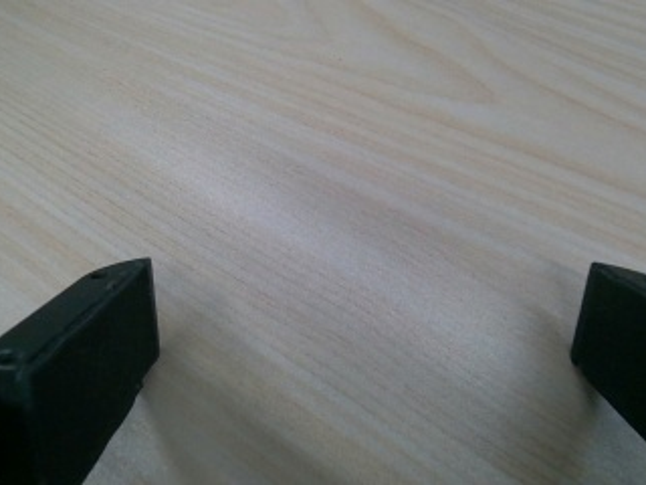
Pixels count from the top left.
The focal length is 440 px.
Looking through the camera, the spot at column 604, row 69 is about 13.9cm away.
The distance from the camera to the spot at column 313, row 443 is 9.1cm.
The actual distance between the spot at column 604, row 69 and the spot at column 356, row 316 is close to 11.5cm.
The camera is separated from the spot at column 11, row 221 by 11.4cm.
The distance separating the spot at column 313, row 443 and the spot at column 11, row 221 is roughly 9.5cm.
